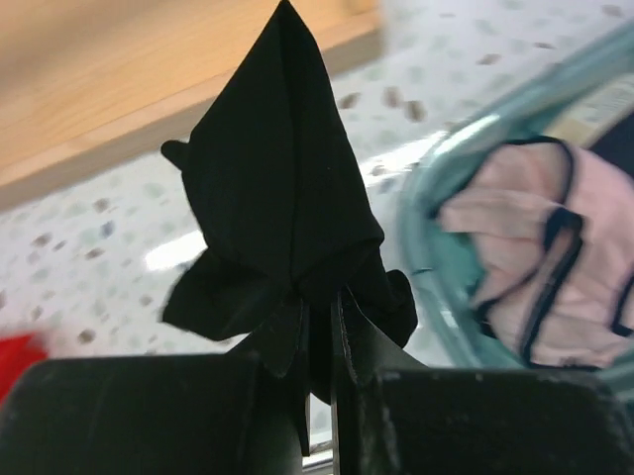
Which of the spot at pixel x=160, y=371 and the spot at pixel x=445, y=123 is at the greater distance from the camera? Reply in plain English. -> When the spot at pixel x=160, y=371 and the spot at pixel x=445, y=123 are compared by camera distance, the farther is the spot at pixel x=445, y=123.
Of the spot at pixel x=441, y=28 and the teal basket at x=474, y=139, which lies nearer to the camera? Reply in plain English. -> Weighing the spot at pixel x=441, y=28 against the teal basket at x=474, y=139 for camera distance, the nearer is the teal basket at x=474, y=139.
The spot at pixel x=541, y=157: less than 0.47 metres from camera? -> Yes.
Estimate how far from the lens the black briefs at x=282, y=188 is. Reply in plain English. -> Looking through the camera, the black briefs at x=282, y=188 is about 0.112 metres away.
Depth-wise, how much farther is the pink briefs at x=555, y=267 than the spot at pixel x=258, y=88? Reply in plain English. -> Seen from the camera, the pink briefs at x=555, y=267 lies further off than the spot at pixel x=258, y=88 by about 0.160 metres.
